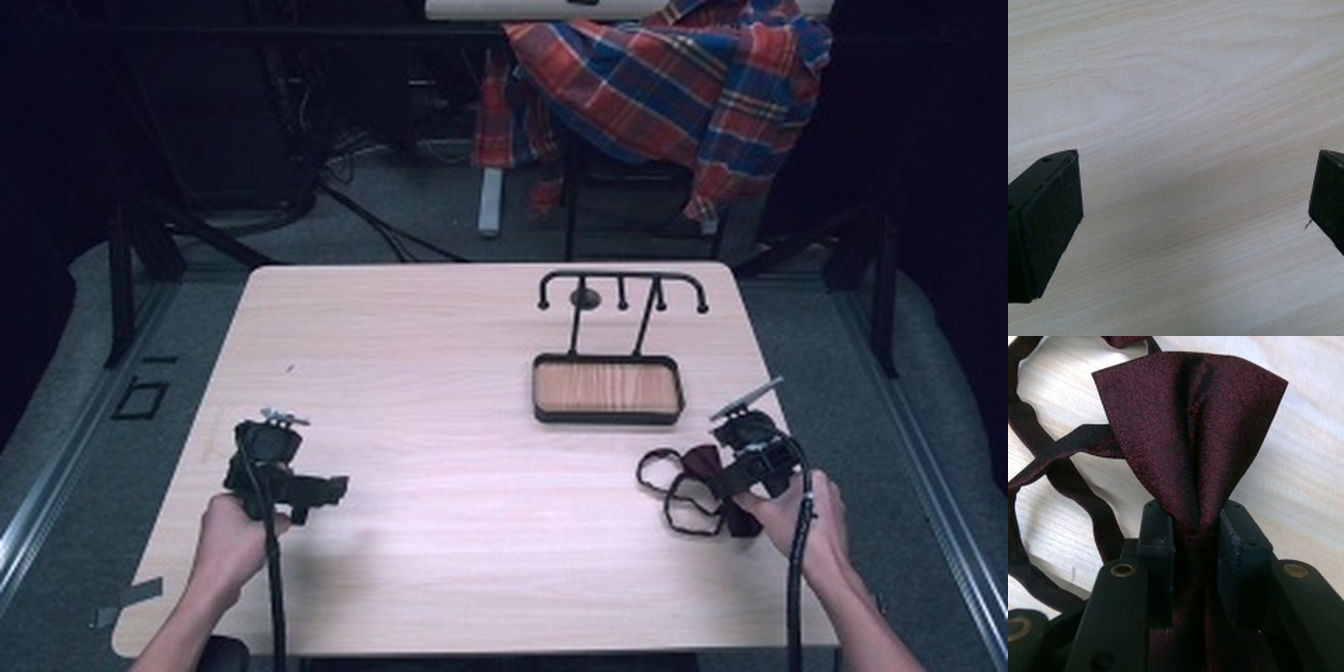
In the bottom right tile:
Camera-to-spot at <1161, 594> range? 77 mm.
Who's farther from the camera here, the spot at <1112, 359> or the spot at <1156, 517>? The spot at <1112, 359>.
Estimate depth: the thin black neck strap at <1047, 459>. 102 mm.
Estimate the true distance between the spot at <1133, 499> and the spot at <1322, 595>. 73 mm.
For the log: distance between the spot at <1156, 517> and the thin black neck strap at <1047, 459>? 44 mm.
